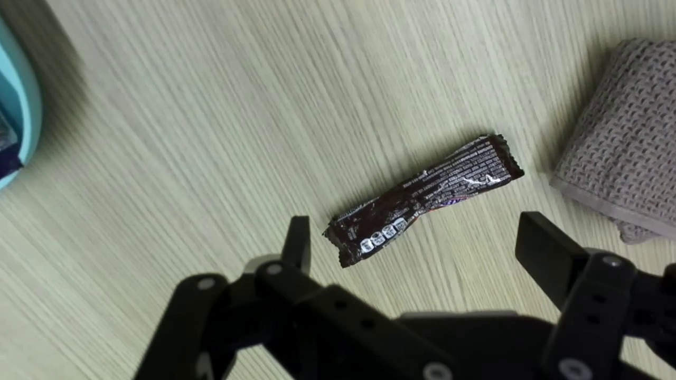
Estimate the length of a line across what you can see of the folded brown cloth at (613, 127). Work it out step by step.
Physical span ≈ 9.7 cm
Edge pixels: (613, 50), (613, 221)
Apparent span = 221 - 50 = 171 px
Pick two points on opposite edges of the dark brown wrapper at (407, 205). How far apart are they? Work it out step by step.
Physical span ≈ 12.4 cm
Edge pixels: (333, 245), (509, 151)
Apparent span = √((509 - 333)² + (245 - 151)²) = 200 px
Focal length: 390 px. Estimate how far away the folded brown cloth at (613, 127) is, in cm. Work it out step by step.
Distance from the camera = focal length · physical span / apparent span = 390 · 9.7 / 171 = 22.1 cm
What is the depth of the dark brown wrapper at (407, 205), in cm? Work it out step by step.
Distance from the camera = focal length · physical span / apparent span = 390 · 12.4 / 200 = 24.2 cm
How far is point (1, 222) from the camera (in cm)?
26.3
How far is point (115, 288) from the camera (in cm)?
28.7
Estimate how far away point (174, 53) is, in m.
0.22
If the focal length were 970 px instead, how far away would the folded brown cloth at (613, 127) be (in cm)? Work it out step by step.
Distance from the camera = focal length · physical span / apparent span = 970 · 9.7 / 171 = 55.0 cm
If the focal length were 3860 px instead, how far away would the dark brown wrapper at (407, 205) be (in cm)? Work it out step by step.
Distance from the camera = focal length · physical span / apparent span = 3860 · 12.4 / 200 = 239.3 cm
